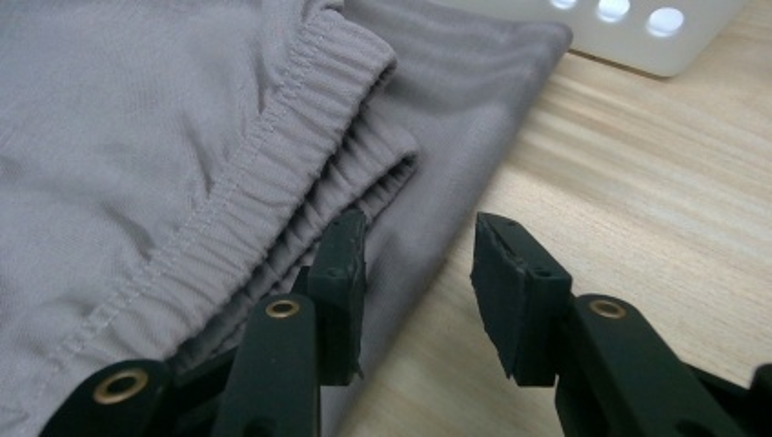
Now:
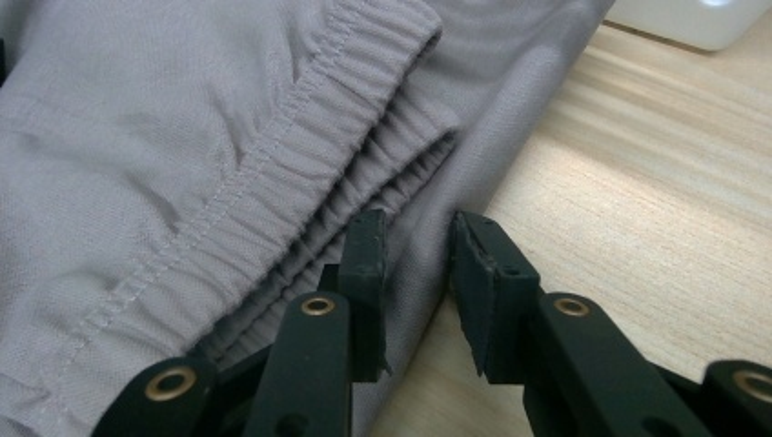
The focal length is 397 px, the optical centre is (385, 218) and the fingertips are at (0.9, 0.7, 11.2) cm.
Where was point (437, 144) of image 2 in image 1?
[398, 168]
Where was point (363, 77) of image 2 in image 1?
[321, 108]
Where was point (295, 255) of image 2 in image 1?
[261, 278]
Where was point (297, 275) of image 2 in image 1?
[264, 296]
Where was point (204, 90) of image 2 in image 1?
[179, 120]
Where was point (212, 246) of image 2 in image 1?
[180, 272]
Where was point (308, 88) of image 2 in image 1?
[272, 119]
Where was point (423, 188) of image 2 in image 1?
[385, 210]
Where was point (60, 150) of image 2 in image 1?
[39, 180]
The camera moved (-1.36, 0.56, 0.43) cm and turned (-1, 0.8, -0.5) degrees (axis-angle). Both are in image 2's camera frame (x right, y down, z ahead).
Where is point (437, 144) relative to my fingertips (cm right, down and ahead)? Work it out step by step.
In image 1: (398, 168)
Lens distortion: small
With the camera's turn undone = (398, 168) rotated by (1, -0.8, 0.5) degrees = (393, 161)
Parallax in x = 393 - 437 = -44 px
Pixels from centre = 393 - 385 = 8 px
Depth = (focal length * move right - pixels from centre * move ahead) / parallax = (397 * (-1.36) - 8 * 0.43) / (-44) = (-539.92 - 3.44) / (-44) = -543.36 / (-44) = 12.3 cm
Right of the camera = (x - centre x) * depth / focal length = (437 - 385) * 12.3 / 397 = 1.6 cm
Down from the camera = (y - centre y) * depth / focal length = (144 - 218) * 12.3 / 397 = -2.3 cm
From the fingertips = (right, down, depth) - fingertips = (1.6, -2.3, 12.3) - (0.9, 0.7, 11.2) = (0.7, -3.0, 1.1) cm
Would the fingertips close on that exact spot? no
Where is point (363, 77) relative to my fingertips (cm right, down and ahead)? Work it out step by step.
In image 1: (321, 108)
Lens distortion: small
With the camera's turn undone = (321, 108) rotated by (1, -0.8, 0.5) degrees = (316, 100)
Parallax in x = 316 - 363 = -47 px
Pixels from centre = 316 - 385 = -69 px
Depth = (focal length * move right - pixels from centre * move ahead) / parallax = (397 * (-1.36) - (-69) * 0.43) / (-47) = (-539.92 - (-29.67)) / (-47) = -510.25 / (-47) = 10.9 cm
Right of the camera = (x - centre x) * depth / focal length = (363 - 385) * 10.9 / 397 = -0.6 cm
Down from the camera = (y - centre y) * depth / focal length = (77 - 218) * 10.9 / 397 = -3.9 cm
From the fingertips = (right, down, depth) - fingertips = (-0.6, -3.9, 10.9) - (0.9, 0.7, 11.2) = (-1.5, -4.6, -0.3) cm
Would the fingertips close on that exact spot? no
